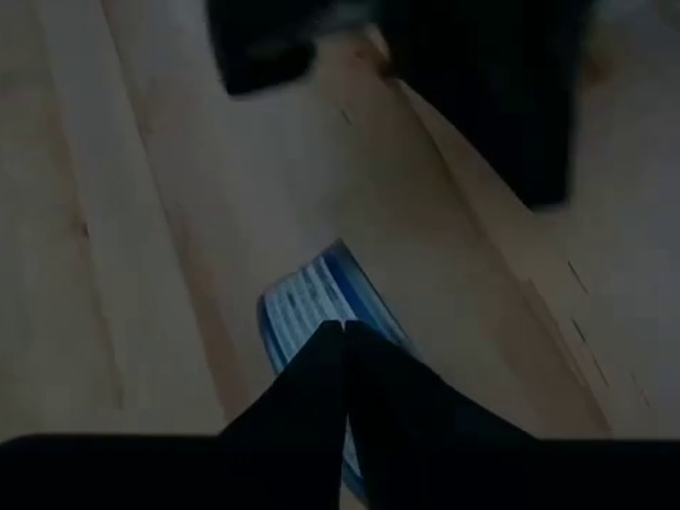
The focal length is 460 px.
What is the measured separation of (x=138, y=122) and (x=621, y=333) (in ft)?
0.851

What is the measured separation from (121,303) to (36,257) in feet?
0.221

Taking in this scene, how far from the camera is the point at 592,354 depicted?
0.596 ft

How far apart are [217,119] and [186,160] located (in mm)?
29

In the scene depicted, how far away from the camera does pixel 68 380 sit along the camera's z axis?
0.713 feet

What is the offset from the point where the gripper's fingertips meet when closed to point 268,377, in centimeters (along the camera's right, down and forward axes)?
(-3.2, 3.5, 9.1)

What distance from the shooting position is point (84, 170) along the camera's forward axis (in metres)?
0.256

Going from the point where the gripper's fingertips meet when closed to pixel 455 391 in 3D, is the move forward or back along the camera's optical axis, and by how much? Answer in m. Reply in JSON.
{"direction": "back", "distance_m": 0.039}

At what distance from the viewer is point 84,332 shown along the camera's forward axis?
0.734 ft

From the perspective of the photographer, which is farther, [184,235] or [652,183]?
[184,235]

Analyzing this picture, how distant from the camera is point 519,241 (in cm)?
19.9

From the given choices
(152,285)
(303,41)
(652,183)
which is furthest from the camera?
(152,285)

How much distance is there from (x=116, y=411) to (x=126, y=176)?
0.413ft

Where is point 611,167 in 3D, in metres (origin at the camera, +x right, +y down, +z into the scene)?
(0.112, -0.036, 0.202)

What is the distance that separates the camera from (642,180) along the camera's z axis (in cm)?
19.8

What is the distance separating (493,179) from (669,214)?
6.7 cm

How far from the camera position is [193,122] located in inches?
9.88

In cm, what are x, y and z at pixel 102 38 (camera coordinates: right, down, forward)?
(-15.5, -14.1, 28.6)

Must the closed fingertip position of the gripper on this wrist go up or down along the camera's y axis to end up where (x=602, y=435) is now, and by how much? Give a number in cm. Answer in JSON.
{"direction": "down", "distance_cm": 4.6}

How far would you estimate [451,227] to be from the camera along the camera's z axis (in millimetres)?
206

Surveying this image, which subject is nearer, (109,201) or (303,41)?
(303,41)

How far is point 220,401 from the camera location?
20.1cm

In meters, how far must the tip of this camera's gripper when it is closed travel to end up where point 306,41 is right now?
0.096

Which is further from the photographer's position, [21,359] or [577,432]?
[21,359]

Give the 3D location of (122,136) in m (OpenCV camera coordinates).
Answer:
(-0.127, -0.069, 0.258)

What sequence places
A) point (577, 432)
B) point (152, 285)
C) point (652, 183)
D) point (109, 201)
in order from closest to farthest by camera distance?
1. point (577, 432)
2. point (652, 183)
3. point (152, 285)
4. point (109, 201)

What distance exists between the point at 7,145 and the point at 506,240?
29.9 cm
